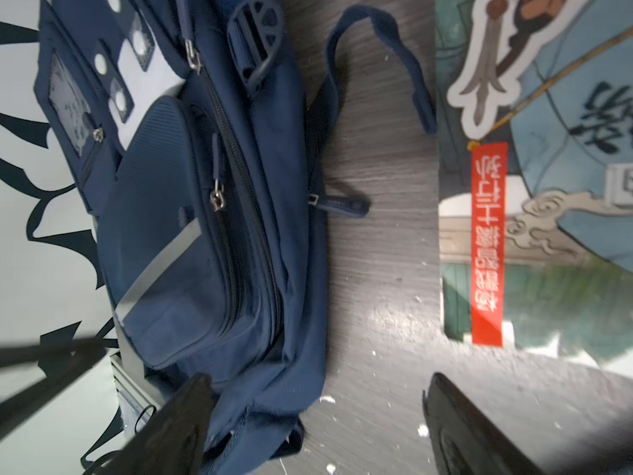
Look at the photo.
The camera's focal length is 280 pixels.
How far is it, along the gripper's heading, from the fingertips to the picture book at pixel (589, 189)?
32 mm
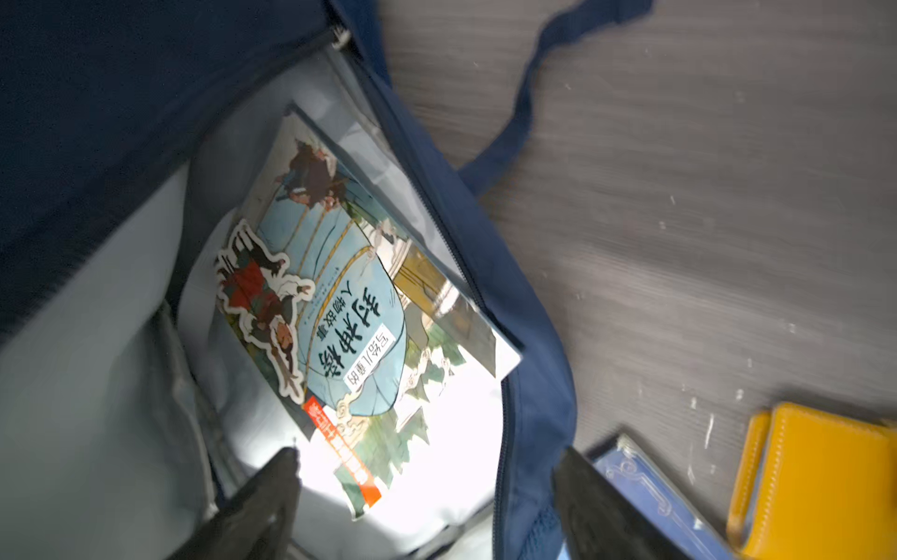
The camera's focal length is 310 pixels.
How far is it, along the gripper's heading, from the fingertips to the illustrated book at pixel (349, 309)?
110 mm
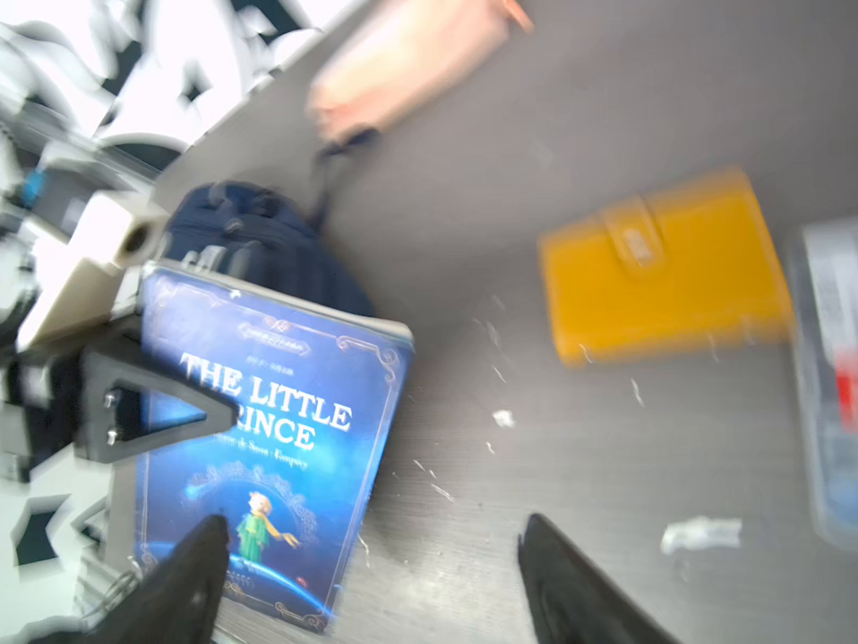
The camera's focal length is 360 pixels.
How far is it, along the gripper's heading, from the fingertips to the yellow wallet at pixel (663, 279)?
121 mm
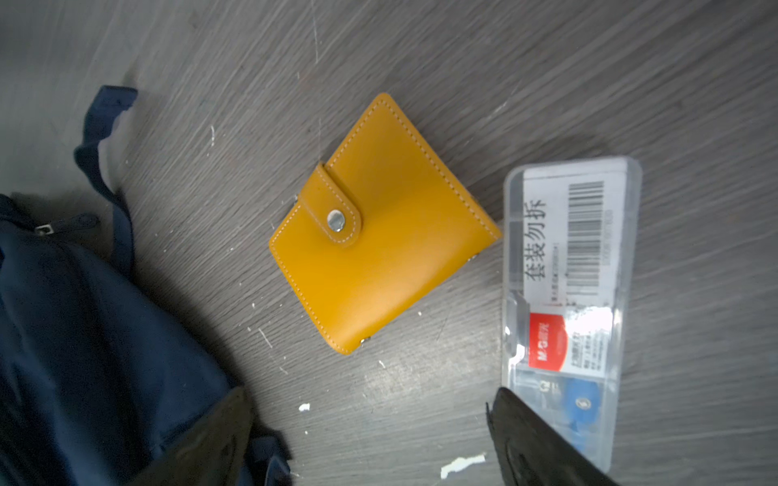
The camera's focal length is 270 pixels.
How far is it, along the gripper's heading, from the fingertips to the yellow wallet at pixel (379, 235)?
55 mm
